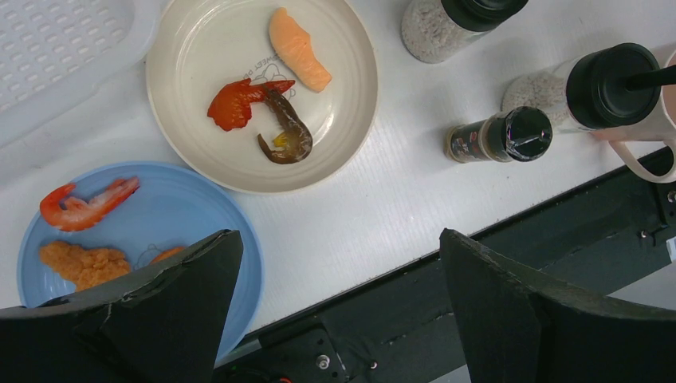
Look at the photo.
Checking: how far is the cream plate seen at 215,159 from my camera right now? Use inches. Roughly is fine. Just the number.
12
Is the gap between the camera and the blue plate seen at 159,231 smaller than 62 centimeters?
yes
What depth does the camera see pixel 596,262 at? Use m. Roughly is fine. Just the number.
0.40
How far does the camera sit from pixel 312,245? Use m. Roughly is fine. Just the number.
0.34
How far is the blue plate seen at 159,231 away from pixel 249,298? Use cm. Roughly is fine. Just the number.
10
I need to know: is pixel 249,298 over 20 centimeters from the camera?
yes
